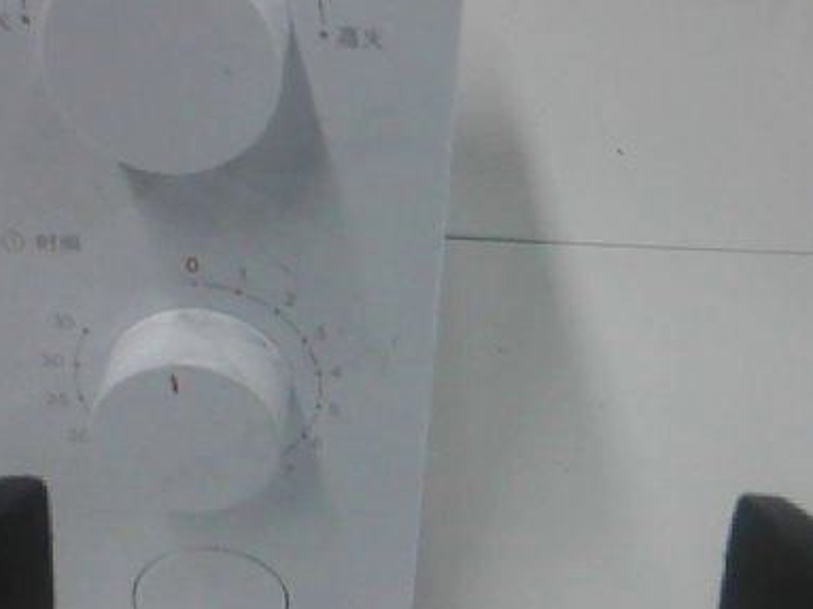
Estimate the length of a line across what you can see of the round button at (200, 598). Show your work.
Actual size: about 3.4 cm
Edge pixels: (134, 591), (286, 608)
Size in pixels = sqrt((286 - 134)^2 + (608 - 591)^2) = 153 px
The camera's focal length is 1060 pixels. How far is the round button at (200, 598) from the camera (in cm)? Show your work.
Distance = focal length * actual size / size in pixels = 1060 * 3.4 / 153 = 23.6 cm
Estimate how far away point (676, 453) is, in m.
0.359
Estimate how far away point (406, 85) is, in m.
0.175
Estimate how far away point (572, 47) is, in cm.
68.8
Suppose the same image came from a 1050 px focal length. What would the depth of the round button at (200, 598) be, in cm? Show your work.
Distance = focal length * actual size / size in pixels = 1050 * 3.4 / 153 = 23.3 cm
